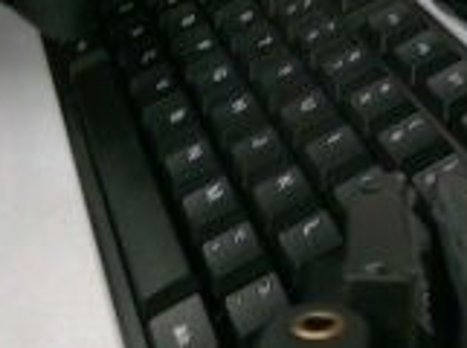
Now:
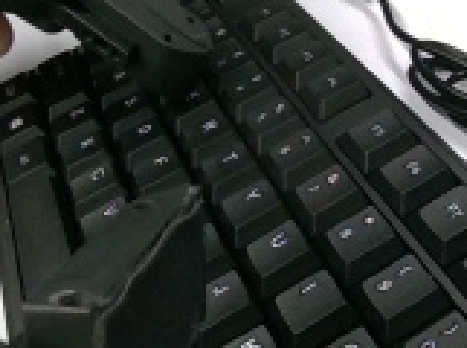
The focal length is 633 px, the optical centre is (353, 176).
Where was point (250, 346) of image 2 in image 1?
[285, 182]
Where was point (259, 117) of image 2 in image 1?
[289, 9]
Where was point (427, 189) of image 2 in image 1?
[434, 64]
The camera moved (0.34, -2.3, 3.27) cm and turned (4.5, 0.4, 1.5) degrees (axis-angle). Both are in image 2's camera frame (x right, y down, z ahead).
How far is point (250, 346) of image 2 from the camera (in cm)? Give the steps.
Same point in image 1: (285, 182)
Lens distortion: small
With the camera's turn undone = (285, 182) rotated by (-4.5, -0.4, -1.5) degrees = (281, 234)
Parallax in y = 234 − 346 = -112 px
Pixels from centre = 234 − 176 = 58 px
Depth = (focal length × move down − pixels from centre × move ahead) / parallax = (633 × (-2.3) − 58 × 3.27) / (-112) = (-1455.9 − 189.66) / (-112) = -1645.56 / (-112) = 14.7 cm
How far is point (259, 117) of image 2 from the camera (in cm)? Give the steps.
Same point in image 1: (289, 9)
Lens distortion: small
With the camera's turn undone = (289, 9) rotated by (-4.5, -0.4, -1.5) degrees = (282, 63)
Parallax in y = 63 − 117 = -54 px
Pixels from centre = 63 − 176 = -113 px
Depth = (focal length × move down − pixels from centre × move ahead) / parallax = (633 × (-2.3) − (-113) × 3.27) / (-54) = (-1455.9 − (-369.51)) / (-54) = -1086.39 / (-54) = 20.1 cm
